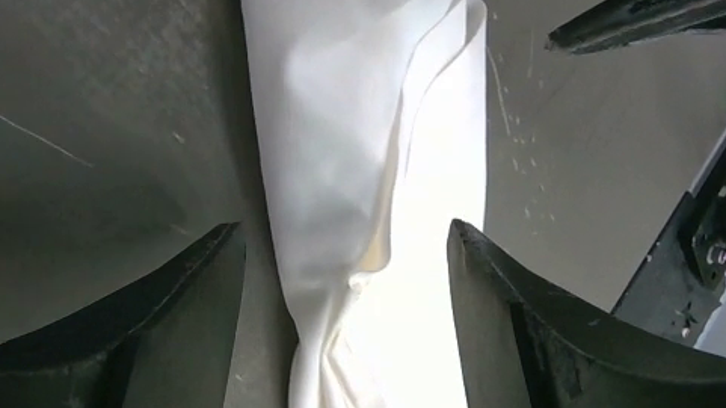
The straight-line distance between the gripper tips and the cloth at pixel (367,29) is 2 in.
